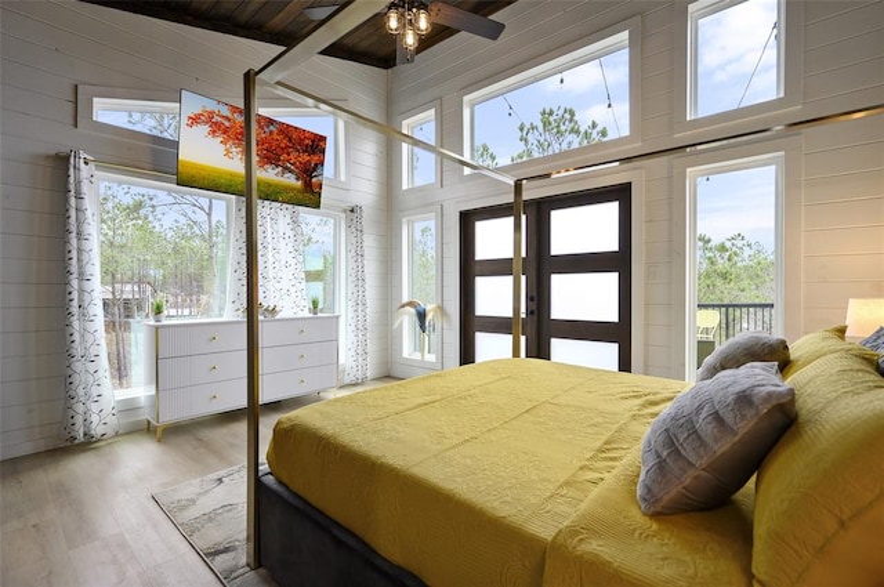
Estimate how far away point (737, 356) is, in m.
1.632
